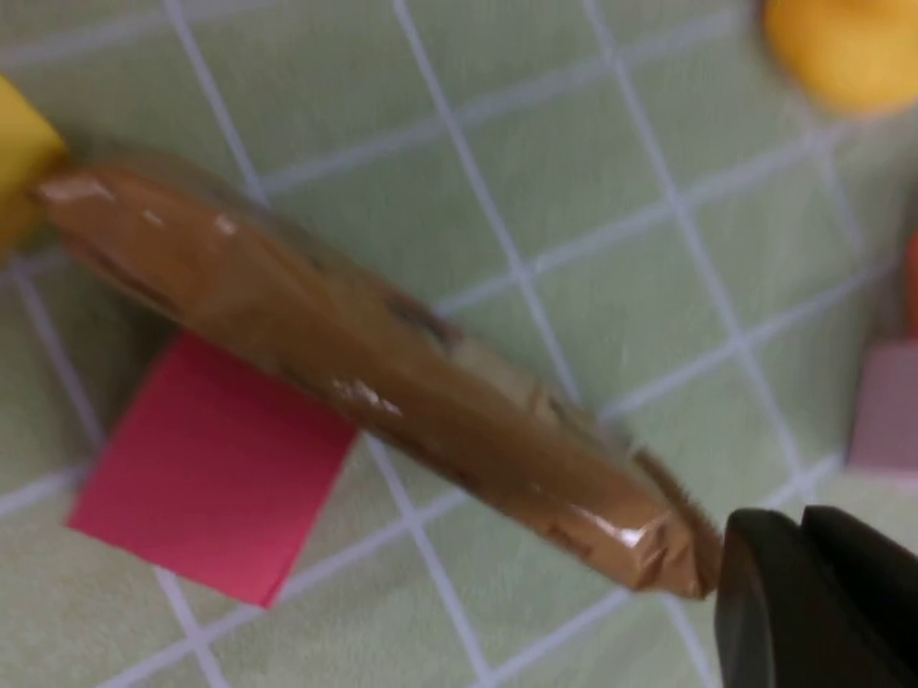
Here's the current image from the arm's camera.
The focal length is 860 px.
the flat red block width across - 3 centimetres
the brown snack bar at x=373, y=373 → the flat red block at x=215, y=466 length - 3 centimetres
